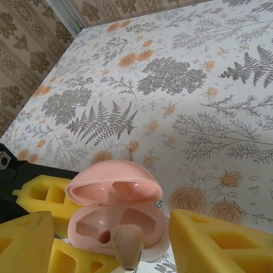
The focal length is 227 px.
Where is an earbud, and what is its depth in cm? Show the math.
Position in the image: (127, 242)
Edge pixels: (112, 248), (143, 248)
Size in the image = 143 − 112 = 31 px
Actual size ≈ 1.2 cm
Depth = focal length × actual size ÷ size in the image = 227 × 1.2 ÷ 31 = 8.8 cm
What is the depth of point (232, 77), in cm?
31.5
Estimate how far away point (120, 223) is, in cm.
10.4
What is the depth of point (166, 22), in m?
0.482
